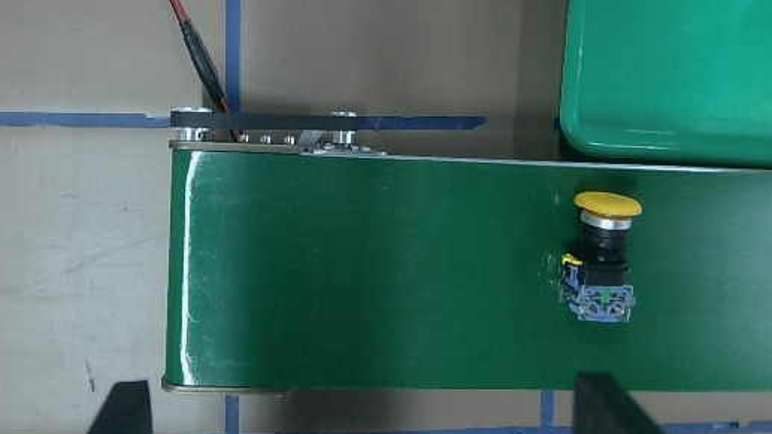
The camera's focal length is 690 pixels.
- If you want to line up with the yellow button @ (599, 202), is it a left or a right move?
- Looks like right.
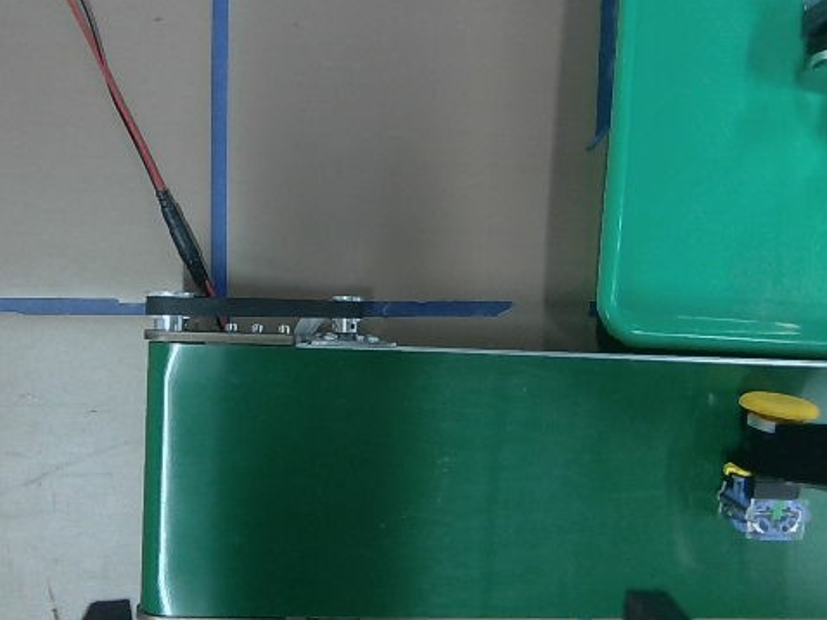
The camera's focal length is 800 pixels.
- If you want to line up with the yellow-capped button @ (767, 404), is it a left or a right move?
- Looks like right.
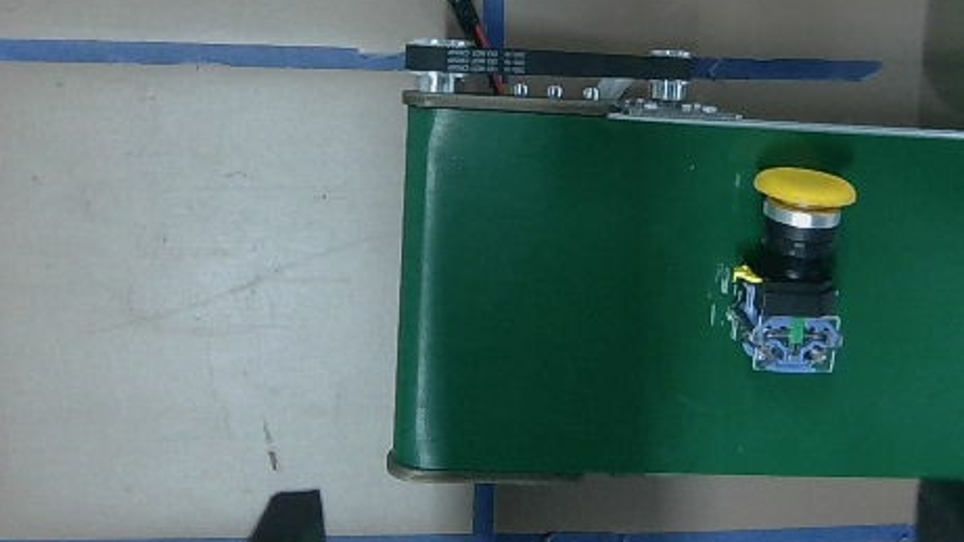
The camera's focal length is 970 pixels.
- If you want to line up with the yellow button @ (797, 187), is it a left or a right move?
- Looks like right.
